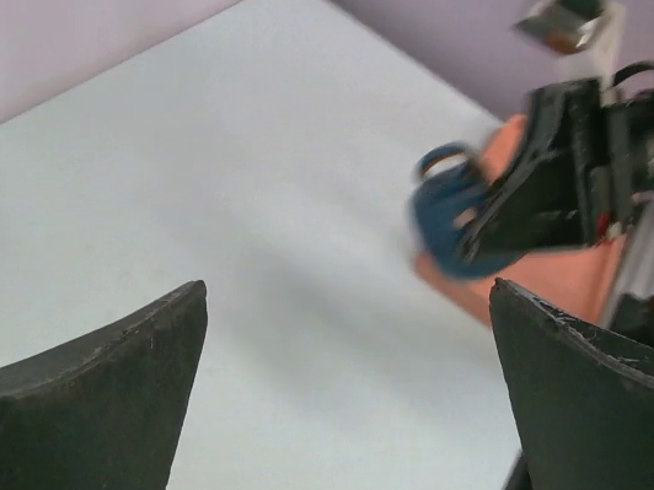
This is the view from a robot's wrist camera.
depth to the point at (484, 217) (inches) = 12
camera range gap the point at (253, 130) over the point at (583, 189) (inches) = 15
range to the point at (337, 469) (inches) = 19
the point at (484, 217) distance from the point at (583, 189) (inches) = 2
